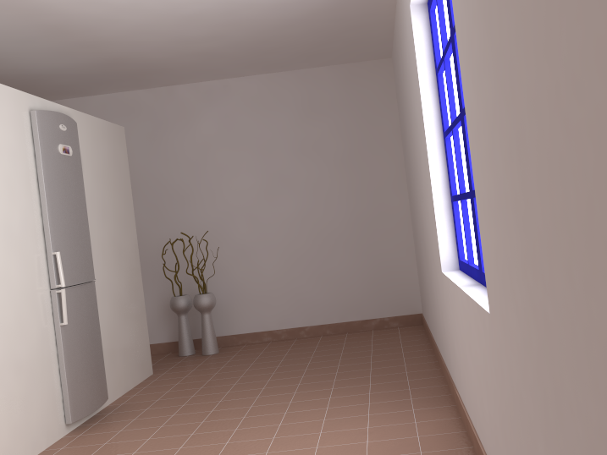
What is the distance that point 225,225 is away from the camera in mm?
7115

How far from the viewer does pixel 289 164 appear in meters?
7.05

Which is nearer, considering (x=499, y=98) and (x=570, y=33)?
(x=570, y=33)

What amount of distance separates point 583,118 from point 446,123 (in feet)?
9.57

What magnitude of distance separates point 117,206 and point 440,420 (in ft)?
10.3

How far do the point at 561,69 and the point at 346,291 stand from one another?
5.96 meters

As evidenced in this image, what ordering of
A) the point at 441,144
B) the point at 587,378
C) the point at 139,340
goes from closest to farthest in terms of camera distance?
the point at 587,378
the point at 441,144
the point at 139,340

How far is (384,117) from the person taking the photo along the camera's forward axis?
6950mm

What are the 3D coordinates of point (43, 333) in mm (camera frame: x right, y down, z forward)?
(-1454, 595, 4325)

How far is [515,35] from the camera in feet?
4.59

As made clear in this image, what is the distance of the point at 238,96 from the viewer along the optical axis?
23.2 ft

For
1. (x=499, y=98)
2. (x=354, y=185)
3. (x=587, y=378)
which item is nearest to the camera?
(x=587, y=378)

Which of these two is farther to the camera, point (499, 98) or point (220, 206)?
point (220, 206)

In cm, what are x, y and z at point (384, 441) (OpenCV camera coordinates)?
(38, 100, 348)

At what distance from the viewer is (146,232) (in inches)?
283

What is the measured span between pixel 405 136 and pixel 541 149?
4.96m

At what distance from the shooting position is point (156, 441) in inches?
159

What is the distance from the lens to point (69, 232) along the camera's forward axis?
467cm

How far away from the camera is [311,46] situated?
6.17 m

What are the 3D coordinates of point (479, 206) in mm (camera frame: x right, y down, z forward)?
(521, -61, 2192)

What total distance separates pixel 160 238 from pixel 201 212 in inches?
18.1

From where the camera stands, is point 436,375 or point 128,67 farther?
point 128,67

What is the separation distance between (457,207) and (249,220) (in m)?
3.46
